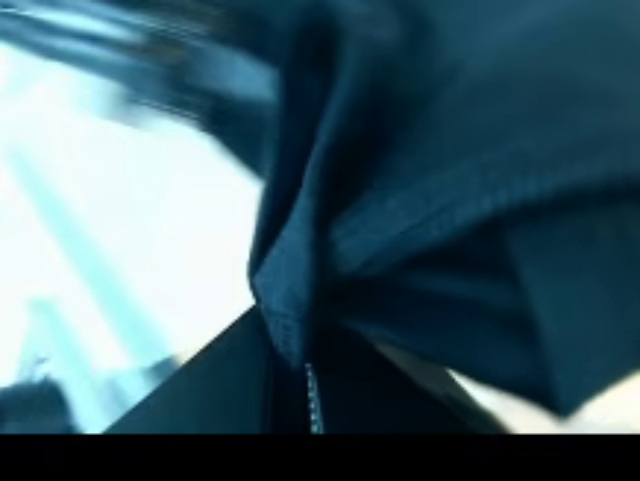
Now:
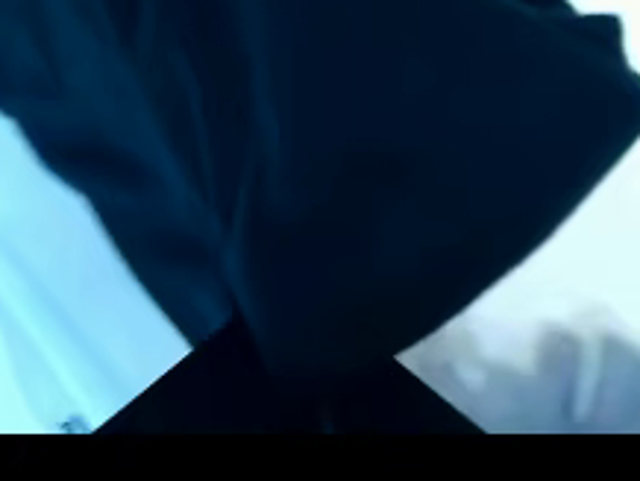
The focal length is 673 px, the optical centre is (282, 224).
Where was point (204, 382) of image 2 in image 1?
on the gripper
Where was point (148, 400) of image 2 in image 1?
on the gripper
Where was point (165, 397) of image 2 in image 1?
on the gripper
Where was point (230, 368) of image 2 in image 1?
on the gripper
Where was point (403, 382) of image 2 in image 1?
on the gripper
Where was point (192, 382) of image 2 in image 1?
on the gripper
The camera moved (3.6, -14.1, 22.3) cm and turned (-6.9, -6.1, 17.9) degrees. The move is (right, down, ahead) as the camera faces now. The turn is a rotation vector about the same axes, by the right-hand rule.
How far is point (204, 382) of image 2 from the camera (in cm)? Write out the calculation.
Match in image 1: it moves with the camera, so can't triangulate
Estimated depth: about 13.9 cm
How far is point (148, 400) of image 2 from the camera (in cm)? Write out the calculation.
Match in image 1: it moves with the camera, so can't triangulate
Estimated depth: about 12.9 cm
